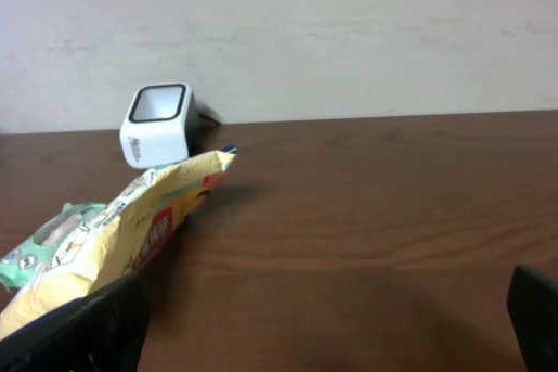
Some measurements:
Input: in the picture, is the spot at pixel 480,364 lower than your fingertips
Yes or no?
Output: Yes.
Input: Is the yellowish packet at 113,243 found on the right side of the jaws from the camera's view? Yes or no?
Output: No.
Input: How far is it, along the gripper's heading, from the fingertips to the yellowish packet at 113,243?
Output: 12.8 cm or so.
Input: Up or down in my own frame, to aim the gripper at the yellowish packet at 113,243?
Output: Move down.
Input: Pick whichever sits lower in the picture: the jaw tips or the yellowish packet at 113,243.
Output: In the picture, the jaw tips appear lower than the yellowish packet at 113,243.
